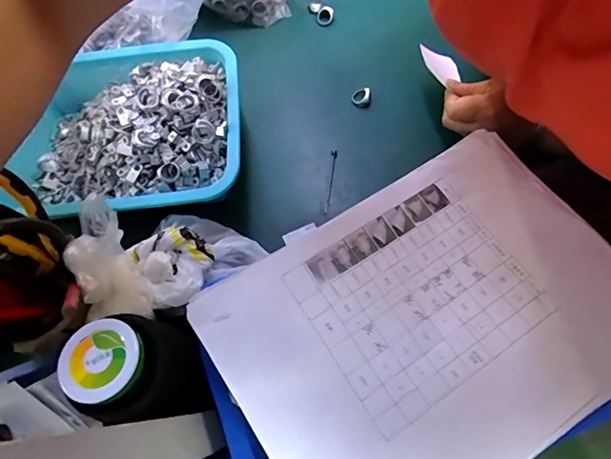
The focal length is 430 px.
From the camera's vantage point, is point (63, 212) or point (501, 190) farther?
point (63, 212)

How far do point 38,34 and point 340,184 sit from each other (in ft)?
1.054

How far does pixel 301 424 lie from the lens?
0.291 metres

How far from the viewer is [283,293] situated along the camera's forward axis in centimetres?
31.8

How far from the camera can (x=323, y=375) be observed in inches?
11.95

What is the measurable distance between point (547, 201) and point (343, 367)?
0.727 feet

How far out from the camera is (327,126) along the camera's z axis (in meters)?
0.505

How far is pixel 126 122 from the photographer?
436 mm

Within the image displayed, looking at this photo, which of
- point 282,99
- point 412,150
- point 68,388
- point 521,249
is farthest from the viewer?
point 282,99

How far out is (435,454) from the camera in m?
0.286

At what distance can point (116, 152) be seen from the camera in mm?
435

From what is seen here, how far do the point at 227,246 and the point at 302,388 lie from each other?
0.167 meters

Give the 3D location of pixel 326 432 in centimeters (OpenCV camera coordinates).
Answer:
(1.4, 13.8, 29.0)

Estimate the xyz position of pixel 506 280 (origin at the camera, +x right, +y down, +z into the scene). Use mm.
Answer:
(157, 40, 333)

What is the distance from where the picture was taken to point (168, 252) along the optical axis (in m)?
0.364

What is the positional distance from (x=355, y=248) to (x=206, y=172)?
188 millimetres

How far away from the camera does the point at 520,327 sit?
0.319 metres

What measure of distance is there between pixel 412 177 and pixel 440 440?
202 millimetres

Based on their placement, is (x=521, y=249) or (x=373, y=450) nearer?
(x=373, y=450)

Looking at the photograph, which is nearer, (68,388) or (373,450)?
(68,388)

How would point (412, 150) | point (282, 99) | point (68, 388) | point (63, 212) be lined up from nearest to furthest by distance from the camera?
1. point (68, 388)
2. point (63, 212)
3. point (412, 150)
4. point (282, 99)

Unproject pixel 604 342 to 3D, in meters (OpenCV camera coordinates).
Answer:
(0.221, 0.083, 0.314)

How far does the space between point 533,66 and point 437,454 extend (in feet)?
0.852
